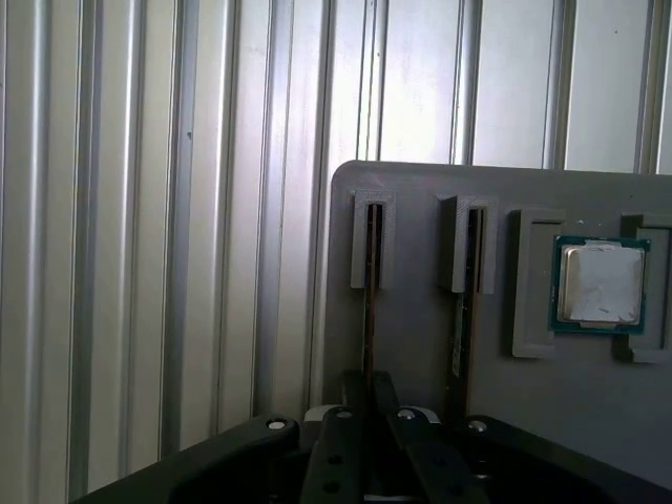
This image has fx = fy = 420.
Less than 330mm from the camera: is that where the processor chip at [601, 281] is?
yes

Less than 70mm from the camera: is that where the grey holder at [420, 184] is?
no

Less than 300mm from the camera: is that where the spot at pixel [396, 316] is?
yes

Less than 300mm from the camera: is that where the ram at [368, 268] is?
yes

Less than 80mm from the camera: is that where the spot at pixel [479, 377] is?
no

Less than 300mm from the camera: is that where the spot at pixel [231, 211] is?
yes

